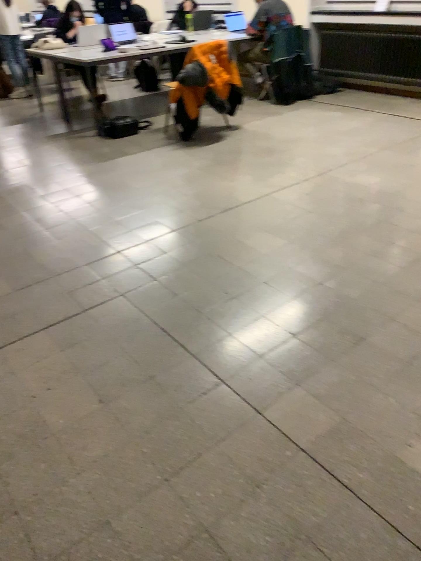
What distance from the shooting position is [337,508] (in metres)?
1.33

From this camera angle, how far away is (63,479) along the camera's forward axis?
1.46 metres

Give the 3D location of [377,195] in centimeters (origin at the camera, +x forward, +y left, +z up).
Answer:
(322, -116, 55)

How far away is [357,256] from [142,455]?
158 centimetres

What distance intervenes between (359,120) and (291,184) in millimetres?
1957

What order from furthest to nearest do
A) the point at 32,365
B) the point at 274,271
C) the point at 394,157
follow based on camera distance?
1. the point at 394,157
2. the point at 274,271
3. the point at 32,365

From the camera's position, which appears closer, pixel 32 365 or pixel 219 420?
pixel 219 420

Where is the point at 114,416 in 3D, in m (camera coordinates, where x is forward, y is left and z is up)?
(1.67, 0.34, -0.51)

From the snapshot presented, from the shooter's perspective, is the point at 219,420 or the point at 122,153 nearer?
the point at 219,420

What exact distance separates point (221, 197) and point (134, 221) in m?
0.67

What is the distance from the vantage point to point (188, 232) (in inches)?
113

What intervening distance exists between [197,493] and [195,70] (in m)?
3.92

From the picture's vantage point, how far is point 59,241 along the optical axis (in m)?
2.86

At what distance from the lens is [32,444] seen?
5.19 feet

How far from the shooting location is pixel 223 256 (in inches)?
102

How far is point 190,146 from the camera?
14.3 feet

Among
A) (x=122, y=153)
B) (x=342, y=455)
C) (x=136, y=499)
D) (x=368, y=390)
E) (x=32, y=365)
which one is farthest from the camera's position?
(x=122, y=153)

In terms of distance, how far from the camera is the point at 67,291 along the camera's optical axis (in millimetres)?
2373

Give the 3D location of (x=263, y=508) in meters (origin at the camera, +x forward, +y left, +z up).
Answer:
(1.35, -0.15, -0.68)

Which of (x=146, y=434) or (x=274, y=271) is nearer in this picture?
(x=146, y=434)

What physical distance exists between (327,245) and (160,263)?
3.10ft

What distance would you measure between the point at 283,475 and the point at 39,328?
49.9 inches

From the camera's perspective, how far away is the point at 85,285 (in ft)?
7.94
